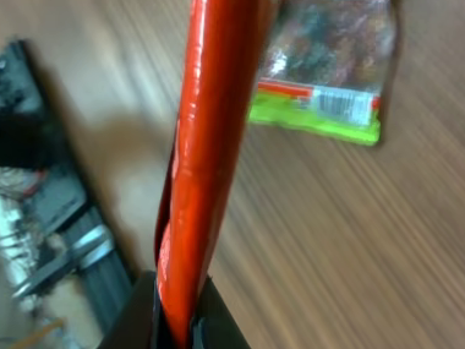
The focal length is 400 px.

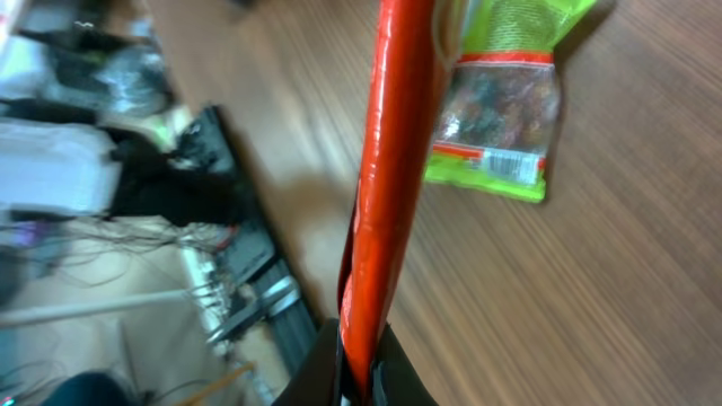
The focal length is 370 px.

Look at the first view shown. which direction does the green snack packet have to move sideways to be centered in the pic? left
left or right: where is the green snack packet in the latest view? right
